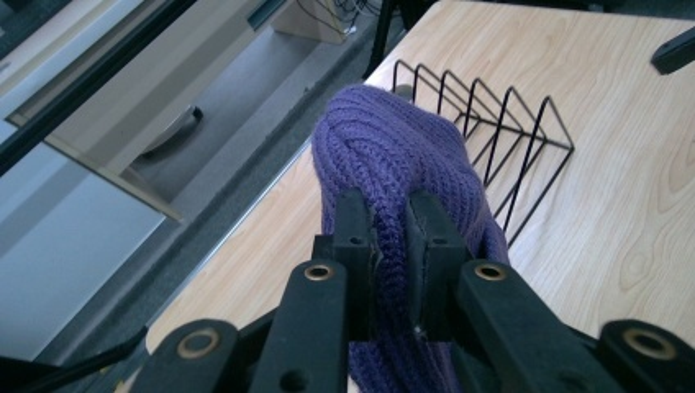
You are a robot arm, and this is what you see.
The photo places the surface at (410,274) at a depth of 90 mm.
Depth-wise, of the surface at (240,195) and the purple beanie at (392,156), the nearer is the purple beanie at (392,156).
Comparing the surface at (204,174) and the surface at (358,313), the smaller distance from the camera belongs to the surface at (358,313).
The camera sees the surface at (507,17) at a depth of 599 mm.
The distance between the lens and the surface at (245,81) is 1850 mm.
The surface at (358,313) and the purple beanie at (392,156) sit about 51 mm from each other.
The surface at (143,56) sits 1174 mm from the camera.
